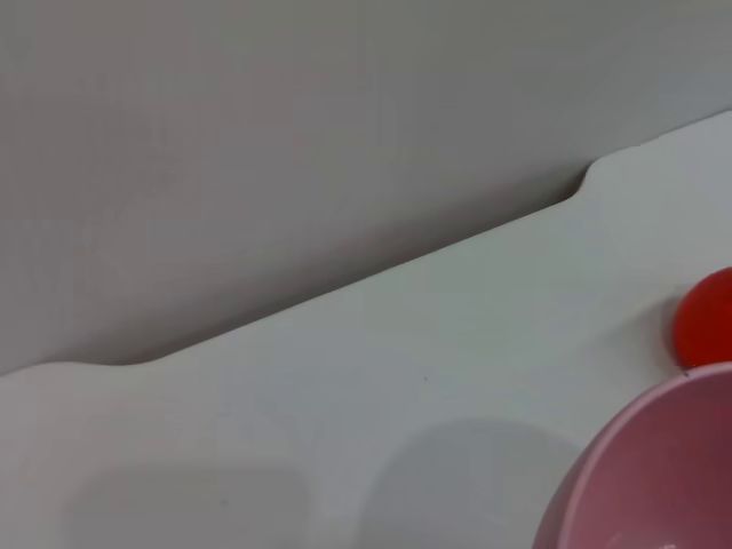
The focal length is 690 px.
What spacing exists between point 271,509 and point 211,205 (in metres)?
0.147

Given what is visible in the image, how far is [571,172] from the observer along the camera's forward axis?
0.515m

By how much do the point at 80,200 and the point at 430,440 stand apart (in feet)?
0.659

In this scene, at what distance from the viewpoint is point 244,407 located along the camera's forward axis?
13.90 inches

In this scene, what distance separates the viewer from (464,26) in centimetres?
34.5

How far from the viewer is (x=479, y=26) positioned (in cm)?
35.1

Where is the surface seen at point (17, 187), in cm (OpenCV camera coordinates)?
(-13.4, -3.6, 27.7)

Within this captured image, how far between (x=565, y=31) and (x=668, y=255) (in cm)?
16.8

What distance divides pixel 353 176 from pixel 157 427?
16.6 cm

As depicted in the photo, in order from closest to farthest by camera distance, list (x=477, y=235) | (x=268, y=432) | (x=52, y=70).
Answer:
(x=52, y=70) < (x=268, y=432) < (x=477, y=235)

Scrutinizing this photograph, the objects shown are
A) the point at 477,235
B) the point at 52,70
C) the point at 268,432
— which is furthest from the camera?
the point at 477,235

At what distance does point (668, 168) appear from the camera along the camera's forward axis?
0.524m

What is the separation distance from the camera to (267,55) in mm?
294

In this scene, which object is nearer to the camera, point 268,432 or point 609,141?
point 268,432

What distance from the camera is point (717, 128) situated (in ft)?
1.856

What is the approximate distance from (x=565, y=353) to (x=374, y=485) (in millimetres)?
141

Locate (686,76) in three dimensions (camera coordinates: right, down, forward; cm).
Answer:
(23.5, -14.4, 50.4)

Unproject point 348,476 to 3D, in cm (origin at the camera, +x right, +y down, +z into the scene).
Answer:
(-0.5, 9.6, 33.6)

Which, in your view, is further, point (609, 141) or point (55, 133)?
point (609, 141)

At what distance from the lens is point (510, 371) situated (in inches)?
15.28

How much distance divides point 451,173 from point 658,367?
166 mm

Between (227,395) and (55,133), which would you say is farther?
(227,395)

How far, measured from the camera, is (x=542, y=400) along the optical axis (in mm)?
378
